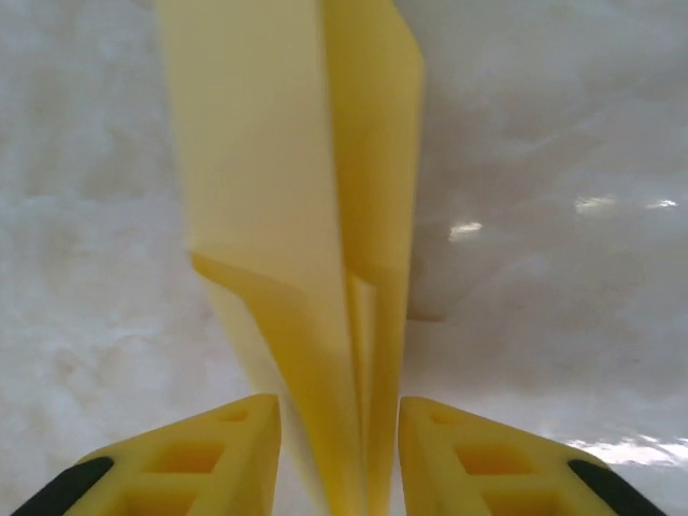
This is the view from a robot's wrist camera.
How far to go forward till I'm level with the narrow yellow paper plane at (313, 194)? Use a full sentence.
Projected onto the approach axis, the distance from the fingertips to the narrow yellow paper plane at (313, 194) comes to 5.5 centimeters.

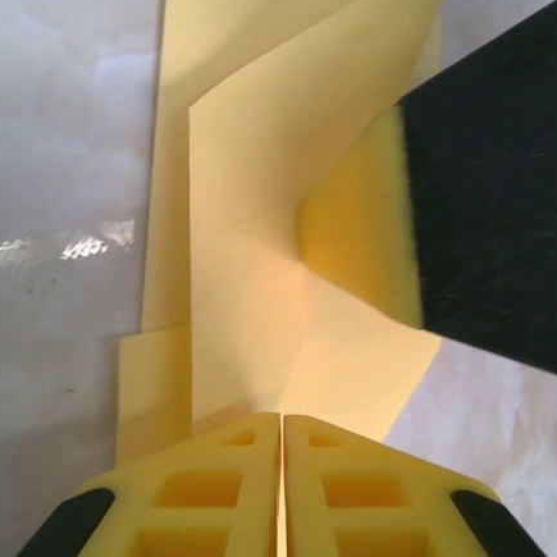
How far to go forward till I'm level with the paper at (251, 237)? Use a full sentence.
Projected onto the approach axis, the distance from the fingertips to the paper at (251, 237) comes to 3.3 centimeters.

